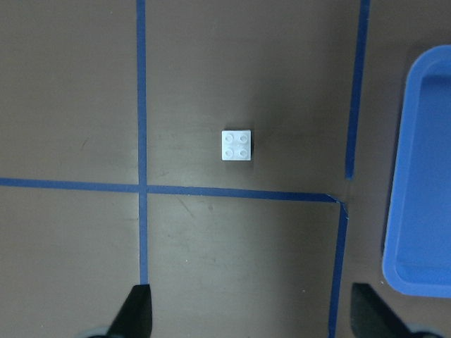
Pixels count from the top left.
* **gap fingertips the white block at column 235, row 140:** 22 cm
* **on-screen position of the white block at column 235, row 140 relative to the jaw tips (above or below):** above
